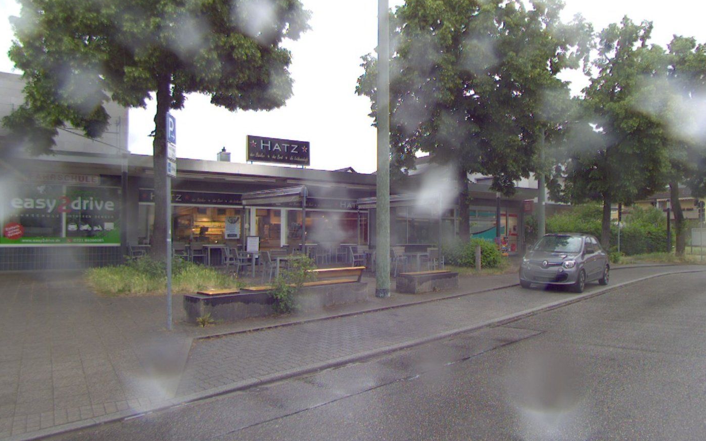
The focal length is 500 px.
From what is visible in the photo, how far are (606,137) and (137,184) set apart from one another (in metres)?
20.8

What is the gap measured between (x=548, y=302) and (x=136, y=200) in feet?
48.8

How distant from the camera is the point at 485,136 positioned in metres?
19.4

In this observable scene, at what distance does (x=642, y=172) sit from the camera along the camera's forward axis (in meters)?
28.2

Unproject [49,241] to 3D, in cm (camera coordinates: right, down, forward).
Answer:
(-1054, 69, 1731)

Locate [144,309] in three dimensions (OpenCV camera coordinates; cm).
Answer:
(-381, 156, 914)

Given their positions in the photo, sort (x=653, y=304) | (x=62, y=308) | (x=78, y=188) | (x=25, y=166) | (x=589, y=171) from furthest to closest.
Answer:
(x=589, y=171), (x=78, y=188), (x=25, y=166), (x=653, y=304), (x=62, y=308)

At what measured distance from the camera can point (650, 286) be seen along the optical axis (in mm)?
13702

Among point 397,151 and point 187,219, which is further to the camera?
point 187,219

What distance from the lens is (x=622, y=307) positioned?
1020cm

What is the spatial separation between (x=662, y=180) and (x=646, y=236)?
5.19m

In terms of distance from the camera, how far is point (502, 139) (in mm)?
18395

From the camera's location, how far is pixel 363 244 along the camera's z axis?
20153mm

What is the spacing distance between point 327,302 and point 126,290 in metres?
4.92

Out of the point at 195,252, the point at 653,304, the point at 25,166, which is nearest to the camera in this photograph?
the point at 653,304

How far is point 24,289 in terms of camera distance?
1136cm

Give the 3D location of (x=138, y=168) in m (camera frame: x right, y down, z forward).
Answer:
(-7.73, -1.79, 18.00)

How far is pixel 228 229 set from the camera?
20.8 m

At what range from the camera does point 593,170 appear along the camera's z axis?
2407cm

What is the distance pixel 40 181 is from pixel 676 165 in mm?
30803

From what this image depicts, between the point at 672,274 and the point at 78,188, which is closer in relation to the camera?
the point at 672,274

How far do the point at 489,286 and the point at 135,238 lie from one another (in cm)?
1315

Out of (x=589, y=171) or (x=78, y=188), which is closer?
(x=78, y=188)
